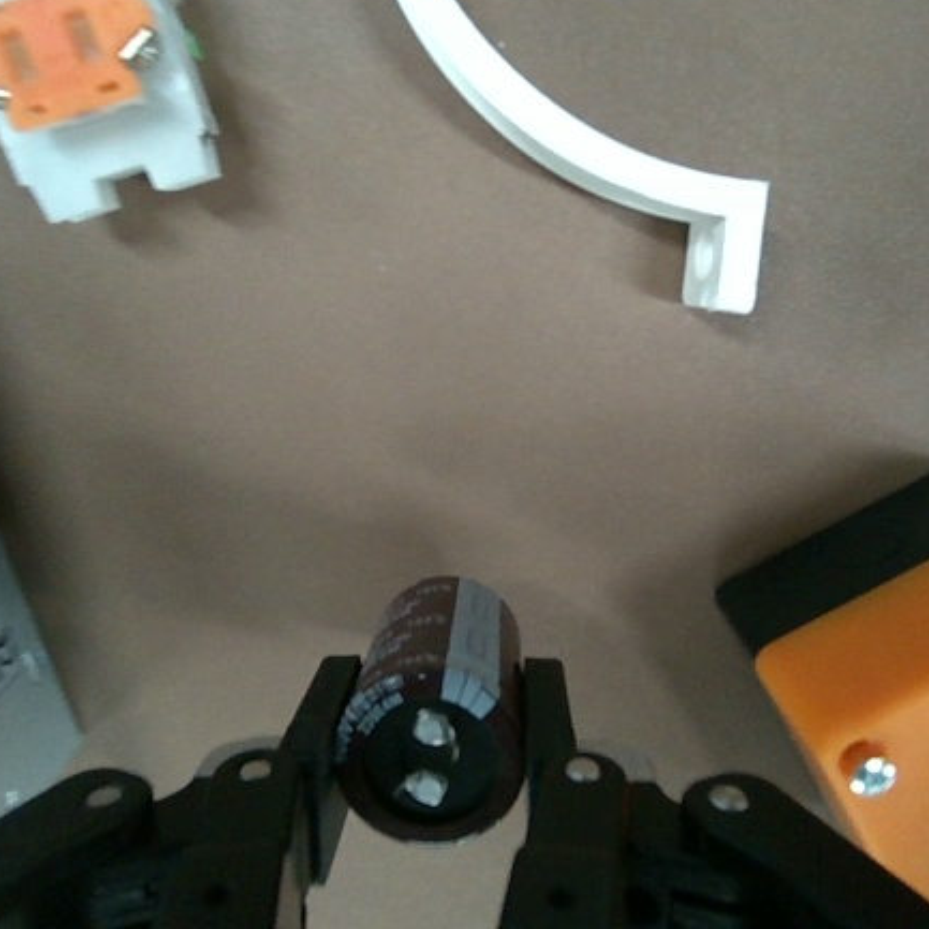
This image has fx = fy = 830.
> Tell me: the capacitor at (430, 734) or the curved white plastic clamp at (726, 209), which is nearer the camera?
the capacitor
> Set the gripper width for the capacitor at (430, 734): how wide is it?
around 3 centimeters
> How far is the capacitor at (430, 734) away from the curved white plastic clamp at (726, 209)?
around 11 centimeters
